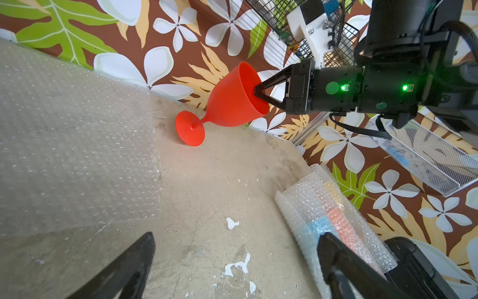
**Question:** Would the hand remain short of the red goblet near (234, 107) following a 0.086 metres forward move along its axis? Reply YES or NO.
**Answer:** YES

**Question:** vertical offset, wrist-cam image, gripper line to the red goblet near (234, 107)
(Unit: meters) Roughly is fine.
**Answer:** 0.02 metres up.

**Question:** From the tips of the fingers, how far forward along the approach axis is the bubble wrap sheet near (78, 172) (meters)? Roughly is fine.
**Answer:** That'd be 0.12 metres.

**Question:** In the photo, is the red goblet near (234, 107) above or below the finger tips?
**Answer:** In the photo, the red goblet near (234, 107) is above the finger tips.

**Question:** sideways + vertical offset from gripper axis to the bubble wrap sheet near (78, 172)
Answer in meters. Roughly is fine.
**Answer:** It's 0.21 metres to the left and 0.04 metres down.

